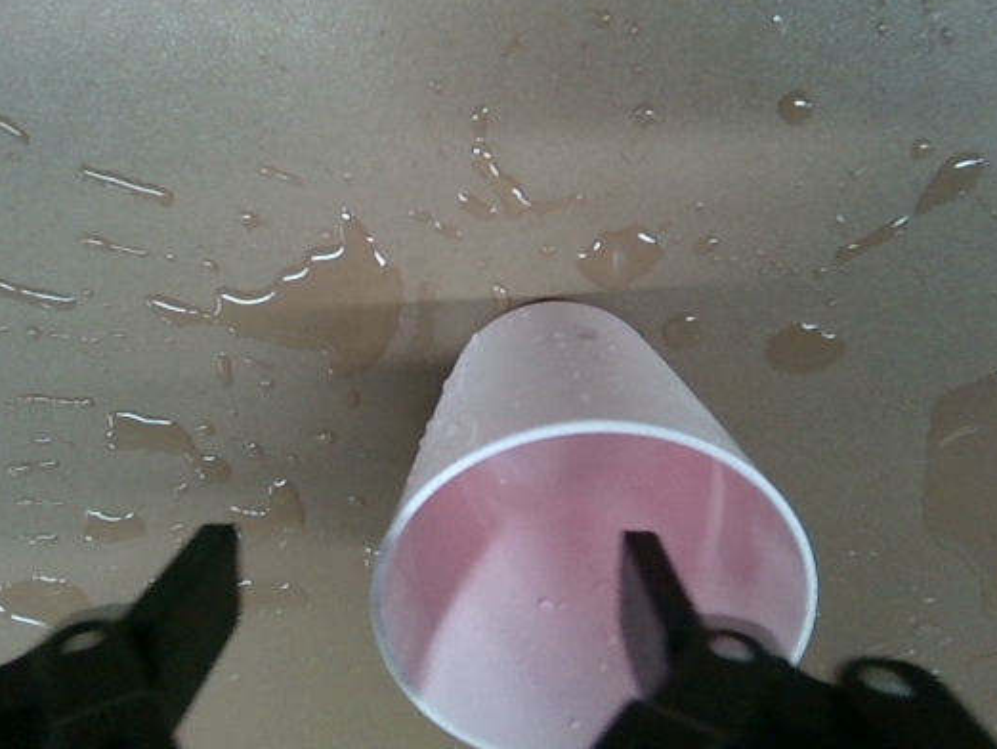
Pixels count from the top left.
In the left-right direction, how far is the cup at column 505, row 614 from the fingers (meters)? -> right by 0.017 meters
